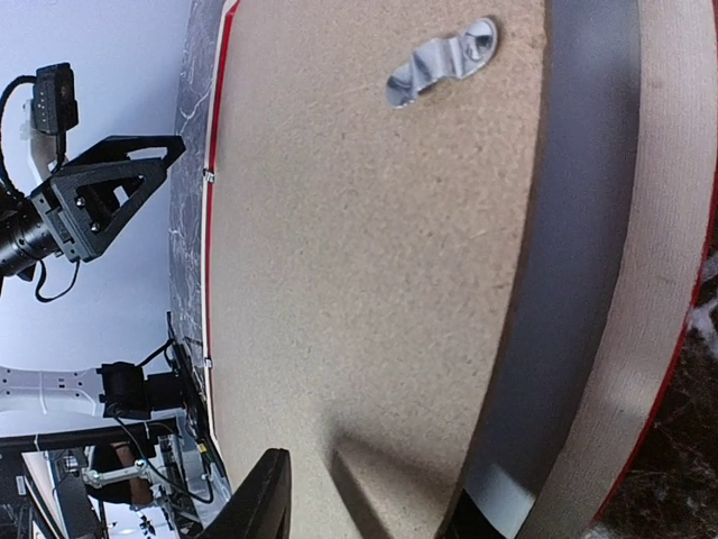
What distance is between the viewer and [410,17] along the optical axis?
0.080 m

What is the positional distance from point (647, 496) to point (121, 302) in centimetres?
81.0

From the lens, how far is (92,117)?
0.546 metres

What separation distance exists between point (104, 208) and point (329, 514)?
23.7 cm

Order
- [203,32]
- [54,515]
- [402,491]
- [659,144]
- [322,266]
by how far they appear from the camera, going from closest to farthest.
1. [659,144]
2. [402,491]
3. [322,266]
4. [203,32]
5. [54,515]

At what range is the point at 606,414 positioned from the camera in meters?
0.076

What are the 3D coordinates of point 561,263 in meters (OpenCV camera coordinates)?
(0.053, -0.002, 0.086)

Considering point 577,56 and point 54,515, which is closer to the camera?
point 577,56

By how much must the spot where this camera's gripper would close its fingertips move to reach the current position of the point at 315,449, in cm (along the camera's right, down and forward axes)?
(-1.2, 1.3, 3.6)

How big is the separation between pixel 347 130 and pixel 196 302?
410mm

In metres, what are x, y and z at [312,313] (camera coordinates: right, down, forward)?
(-0.012, 0.015, 0.130)

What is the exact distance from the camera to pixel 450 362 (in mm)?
71

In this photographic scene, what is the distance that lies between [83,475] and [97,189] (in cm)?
112.8

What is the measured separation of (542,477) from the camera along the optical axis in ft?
0.293

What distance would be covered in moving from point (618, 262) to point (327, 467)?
11.0cm

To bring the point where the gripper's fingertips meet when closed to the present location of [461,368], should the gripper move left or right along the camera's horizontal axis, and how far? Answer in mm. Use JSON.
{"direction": "right", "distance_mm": 21}

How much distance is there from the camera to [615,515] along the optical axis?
0.234 ft

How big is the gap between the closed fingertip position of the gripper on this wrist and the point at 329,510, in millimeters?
43

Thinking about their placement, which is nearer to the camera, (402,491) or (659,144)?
(659,144)

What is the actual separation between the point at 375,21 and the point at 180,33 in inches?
27.10

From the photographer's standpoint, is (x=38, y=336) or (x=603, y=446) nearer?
(x=603, y=446)

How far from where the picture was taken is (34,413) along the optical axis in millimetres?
610

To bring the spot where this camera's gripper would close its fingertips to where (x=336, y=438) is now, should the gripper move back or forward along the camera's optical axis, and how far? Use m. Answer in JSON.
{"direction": "forward", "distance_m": 0.022}

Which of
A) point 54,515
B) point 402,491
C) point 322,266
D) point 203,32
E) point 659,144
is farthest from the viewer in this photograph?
point 54,515

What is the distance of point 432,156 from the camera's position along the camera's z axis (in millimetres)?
75

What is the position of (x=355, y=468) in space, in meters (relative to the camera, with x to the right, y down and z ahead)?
(0.002, 0.059, 0.104)

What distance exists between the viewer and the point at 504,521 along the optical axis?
0.099 metres
